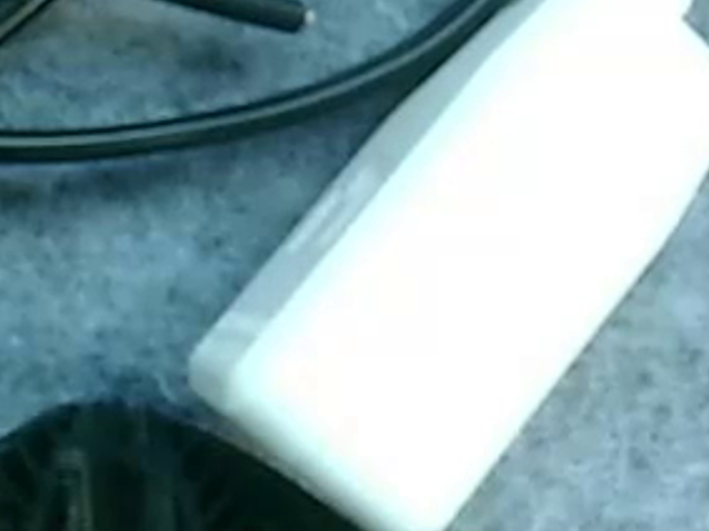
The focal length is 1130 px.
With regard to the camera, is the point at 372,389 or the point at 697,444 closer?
the point at 372,389

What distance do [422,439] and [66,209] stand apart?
4.7 cm

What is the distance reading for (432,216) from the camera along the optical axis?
83 mm

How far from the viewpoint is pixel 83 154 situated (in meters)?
0.104

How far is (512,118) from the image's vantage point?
0.283ft

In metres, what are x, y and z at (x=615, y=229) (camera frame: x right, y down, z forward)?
(0.019, -0.003, 0.087)

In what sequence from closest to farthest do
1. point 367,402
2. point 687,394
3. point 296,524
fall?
point 367,402
point 296,524
point 687,394

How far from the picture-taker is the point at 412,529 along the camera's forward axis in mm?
83

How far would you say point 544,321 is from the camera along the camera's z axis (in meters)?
0.087

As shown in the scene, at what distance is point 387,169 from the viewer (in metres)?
0.088

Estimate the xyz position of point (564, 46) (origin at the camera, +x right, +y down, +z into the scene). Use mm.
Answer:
(16, -17, 88)

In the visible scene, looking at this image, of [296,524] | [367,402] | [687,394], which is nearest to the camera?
[367,402]

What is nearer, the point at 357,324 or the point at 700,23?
the point at 357,324

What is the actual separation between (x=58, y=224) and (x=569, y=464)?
59 millimetres

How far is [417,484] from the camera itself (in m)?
0.082

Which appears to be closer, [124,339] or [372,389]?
[372,389]

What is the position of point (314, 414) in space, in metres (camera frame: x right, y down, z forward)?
(-0.003, 0.010, 0.079)

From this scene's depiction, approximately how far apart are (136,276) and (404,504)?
4.3cm

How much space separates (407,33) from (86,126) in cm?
3.3

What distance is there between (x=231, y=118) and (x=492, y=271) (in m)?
0.034

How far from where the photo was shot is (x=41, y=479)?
0.332ft

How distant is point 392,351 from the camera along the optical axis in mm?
81
